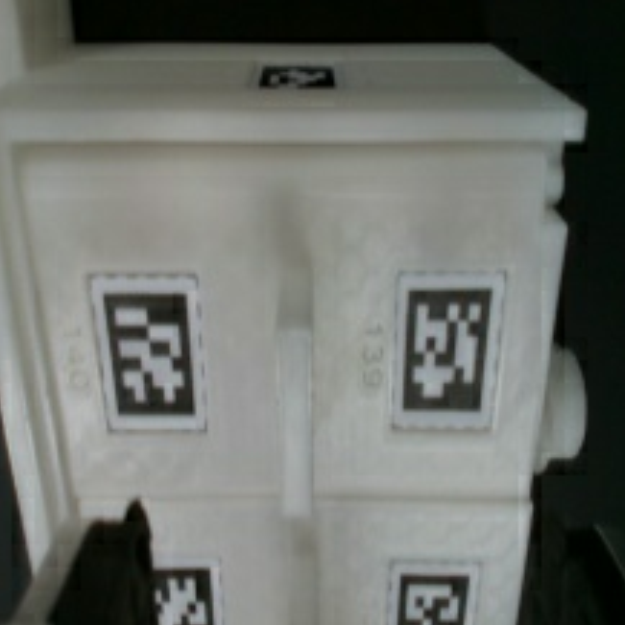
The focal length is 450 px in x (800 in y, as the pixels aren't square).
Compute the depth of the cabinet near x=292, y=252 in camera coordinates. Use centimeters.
10.7 cm

